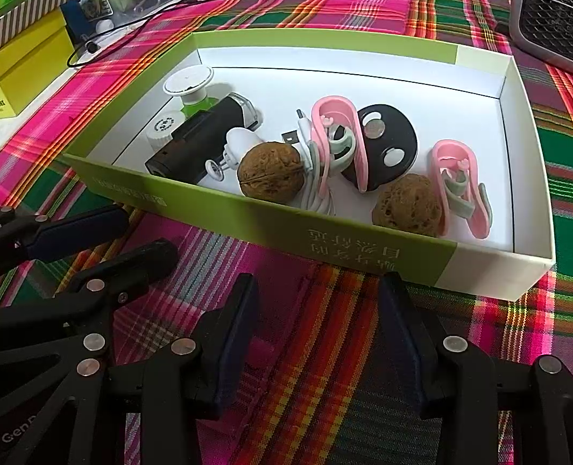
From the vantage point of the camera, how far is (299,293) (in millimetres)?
133

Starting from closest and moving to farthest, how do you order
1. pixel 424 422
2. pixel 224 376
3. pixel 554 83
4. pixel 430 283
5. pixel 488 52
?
pixel 224 376 → pixel 424 422 → pixel 430 283 → pixel 488 52 → pixel 554 83

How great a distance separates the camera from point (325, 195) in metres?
0.147

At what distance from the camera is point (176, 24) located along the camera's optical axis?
0.360 meters

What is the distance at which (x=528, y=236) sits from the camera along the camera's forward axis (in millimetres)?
108

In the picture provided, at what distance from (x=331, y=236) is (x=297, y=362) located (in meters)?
0.049

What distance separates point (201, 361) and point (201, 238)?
3.38 inches

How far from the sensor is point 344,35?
0.615 ft

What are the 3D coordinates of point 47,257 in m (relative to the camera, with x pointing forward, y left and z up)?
(0.127, 0.114, -0.015)

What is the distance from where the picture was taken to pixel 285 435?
4.05 inches

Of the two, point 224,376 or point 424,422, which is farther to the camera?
point 424,422

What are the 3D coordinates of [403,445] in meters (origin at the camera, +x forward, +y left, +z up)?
(0.093, -0.038, -0.076)

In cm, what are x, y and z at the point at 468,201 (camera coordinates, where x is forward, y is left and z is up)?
(12.4, -7.7, 1.2)

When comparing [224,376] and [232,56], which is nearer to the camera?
[224,376]

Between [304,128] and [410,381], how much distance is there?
12.8 cm

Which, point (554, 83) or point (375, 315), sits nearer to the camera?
point (375, 315)

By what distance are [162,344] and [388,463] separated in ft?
0.328

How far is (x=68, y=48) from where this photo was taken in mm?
361

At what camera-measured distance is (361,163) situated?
0.134 meters

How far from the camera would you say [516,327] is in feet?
0.346

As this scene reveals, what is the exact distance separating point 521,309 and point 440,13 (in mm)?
336

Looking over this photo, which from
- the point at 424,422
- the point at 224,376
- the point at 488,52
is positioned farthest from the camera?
the point at 488,52
